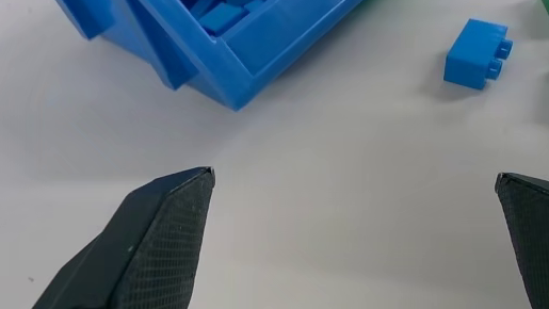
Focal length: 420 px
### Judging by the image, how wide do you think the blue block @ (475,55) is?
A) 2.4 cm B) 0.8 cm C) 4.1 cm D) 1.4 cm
A) 2.4 cm

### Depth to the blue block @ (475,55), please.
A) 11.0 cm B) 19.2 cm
B) 19.2 cm

